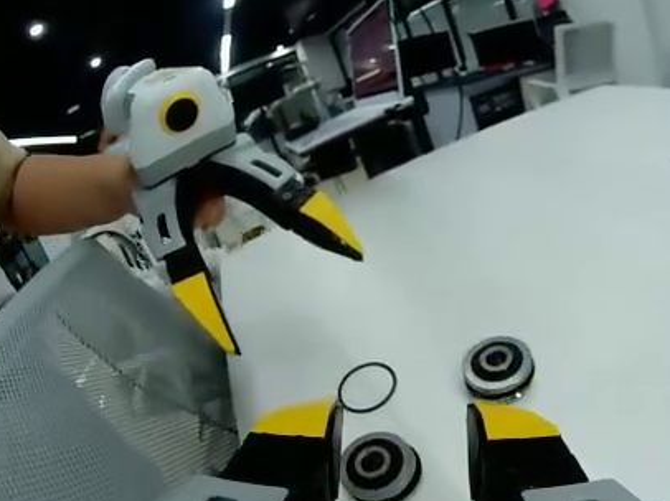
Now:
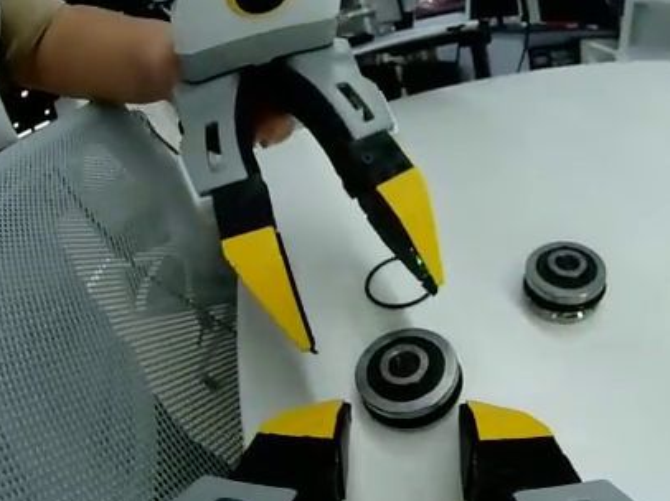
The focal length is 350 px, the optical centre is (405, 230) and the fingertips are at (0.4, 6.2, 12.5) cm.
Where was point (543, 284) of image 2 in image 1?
[479, 381]
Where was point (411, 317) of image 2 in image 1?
[374, 420]
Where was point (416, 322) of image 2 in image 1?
[378, 425]
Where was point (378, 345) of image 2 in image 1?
[351, 449]
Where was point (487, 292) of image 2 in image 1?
[435, 388]
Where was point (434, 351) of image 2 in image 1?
[394, 449]
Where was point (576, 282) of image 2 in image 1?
[507, 373]
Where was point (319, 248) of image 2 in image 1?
[290, 361]
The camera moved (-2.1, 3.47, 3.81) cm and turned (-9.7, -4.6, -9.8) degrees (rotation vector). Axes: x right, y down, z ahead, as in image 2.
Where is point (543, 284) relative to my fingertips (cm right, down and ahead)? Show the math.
In image 1: (479, 381)
Lens distortion: too large to triangulate
Depth by eye ≈ 15.1 cm
Right of the camera ≈ 6.4 cm
Down from the camera ≈ 2.5 cm
From the fingertips = (right, down, depth) − fingertips = (6.4, 2.5, 15.1) − (0.4, 6.2, 12.5) = (6.0, -3.7, 2.6) cm
Between the fingers? no
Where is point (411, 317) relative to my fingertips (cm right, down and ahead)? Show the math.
In image 1: (374, 420)
Lens distortion: too large to triangulate
Depth by eye ≈ 17.4 cm
Right of the camera = (x − centre x) × depth ÷ focal length = (411 − 405) × 17.4 ÷ 350 = 0.3 cm
Down from the camera = (y − centre y) × depth ÷ focal length = (317 − 230) × 17.4 ÷ 350 = 4.3 cm
From the fingertips = (right, down, depth) − fingertips = (0.3, 4.3, 17.4) − (0.4, 6.2, 12.5) = (-0.1, -1.9, 4.9) cm
Between the fingers? no
